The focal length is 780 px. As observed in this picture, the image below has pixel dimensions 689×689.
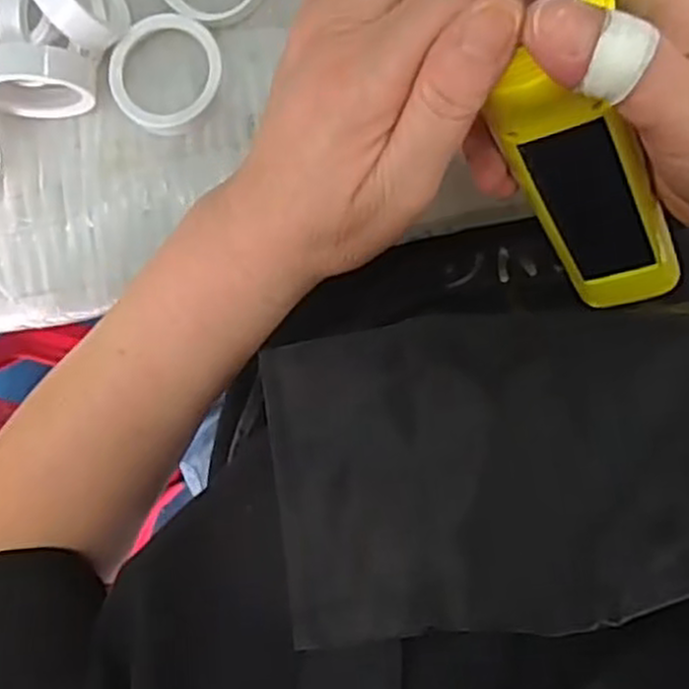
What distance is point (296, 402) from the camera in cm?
25.5

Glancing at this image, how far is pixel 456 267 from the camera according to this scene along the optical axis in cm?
43.3

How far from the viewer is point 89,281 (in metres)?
0.37

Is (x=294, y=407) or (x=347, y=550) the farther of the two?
(x=294, y=407)

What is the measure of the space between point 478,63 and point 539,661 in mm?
153

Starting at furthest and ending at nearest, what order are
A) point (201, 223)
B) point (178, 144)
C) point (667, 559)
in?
point (178, 144)
point (201, 223)
point (667, 559)

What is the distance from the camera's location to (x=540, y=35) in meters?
0.21

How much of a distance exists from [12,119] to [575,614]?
319 millimetres

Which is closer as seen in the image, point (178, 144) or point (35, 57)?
point (35, 57)

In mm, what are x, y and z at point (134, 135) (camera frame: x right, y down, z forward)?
(-99, -99, 359)

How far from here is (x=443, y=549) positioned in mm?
204

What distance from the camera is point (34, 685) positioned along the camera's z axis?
0.21 metres

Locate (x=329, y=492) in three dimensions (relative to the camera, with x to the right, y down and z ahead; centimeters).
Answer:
(-0.5, 4.2, 22.7)

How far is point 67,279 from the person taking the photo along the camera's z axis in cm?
37.2

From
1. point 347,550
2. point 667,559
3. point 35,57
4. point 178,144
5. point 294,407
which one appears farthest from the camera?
point 178,144

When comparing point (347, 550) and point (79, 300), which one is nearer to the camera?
point (347, 550)

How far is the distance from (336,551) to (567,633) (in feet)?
0.20

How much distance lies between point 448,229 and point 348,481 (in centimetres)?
18.0

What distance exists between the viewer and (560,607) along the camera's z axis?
18.7cm

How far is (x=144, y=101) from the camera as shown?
36.0cm

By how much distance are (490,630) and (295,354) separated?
0.399 ft

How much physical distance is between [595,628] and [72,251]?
0.929ft

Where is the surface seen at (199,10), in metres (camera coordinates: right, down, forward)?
(-0.067, -0.154, 0.350)
